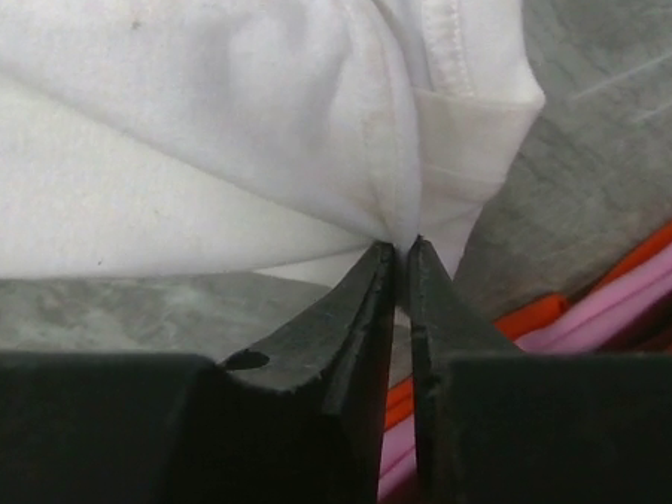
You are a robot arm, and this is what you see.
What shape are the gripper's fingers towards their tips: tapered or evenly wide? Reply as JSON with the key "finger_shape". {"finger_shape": "tapered"}
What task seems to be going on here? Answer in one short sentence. The gripper seems to be picking up or folding a piece of white fabric.
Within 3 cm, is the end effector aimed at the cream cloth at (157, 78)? No.
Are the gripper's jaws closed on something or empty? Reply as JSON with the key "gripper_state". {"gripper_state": "closed on something"}
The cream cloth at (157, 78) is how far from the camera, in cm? 12.5 cm.
